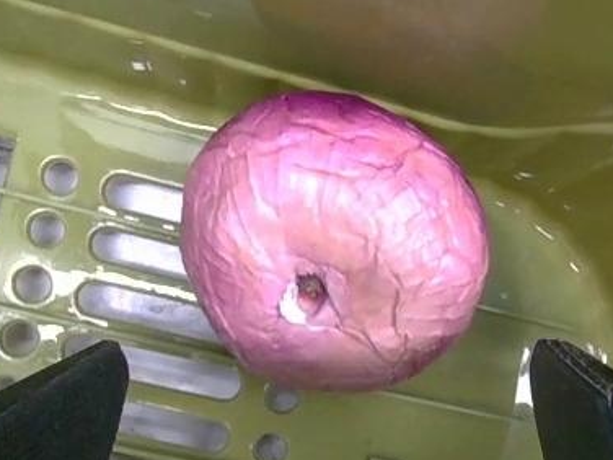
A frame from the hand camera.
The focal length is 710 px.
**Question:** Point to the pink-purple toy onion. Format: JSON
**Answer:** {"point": [336, 238]}

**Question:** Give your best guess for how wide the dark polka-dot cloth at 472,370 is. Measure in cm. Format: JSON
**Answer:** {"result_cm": null}

